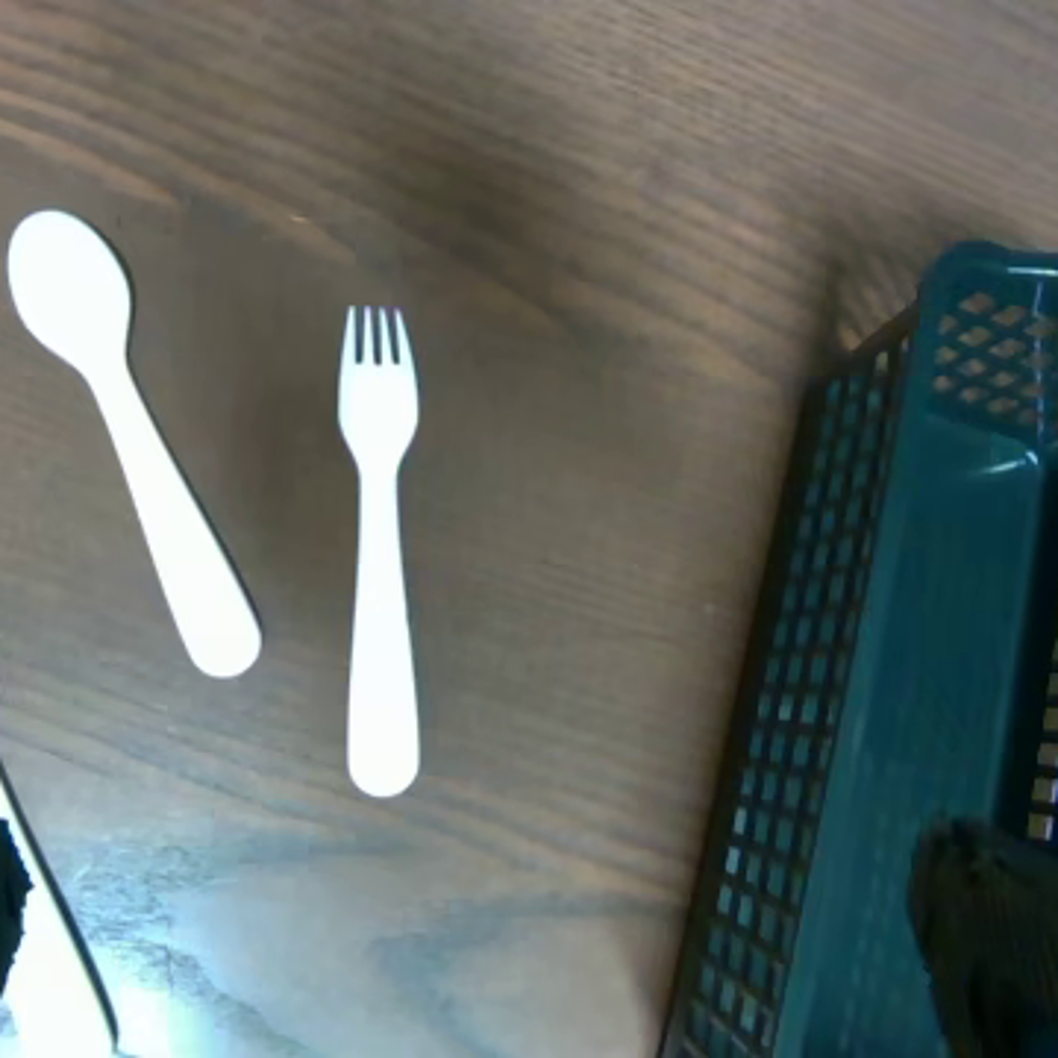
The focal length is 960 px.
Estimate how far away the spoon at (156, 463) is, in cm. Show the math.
Physical size: about 16.0 cm
Edges: (32, 214), (253, 659)
Size in the image = sqrt((253 - 32)^2 + (659 - 214)^2) = 497 px
Distance = focal length * physical size / size in the image = 960 * 16.0 / 497 = 30.9 cm
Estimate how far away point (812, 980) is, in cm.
24.1
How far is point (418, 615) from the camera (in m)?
0.312
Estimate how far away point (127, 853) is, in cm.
28.6
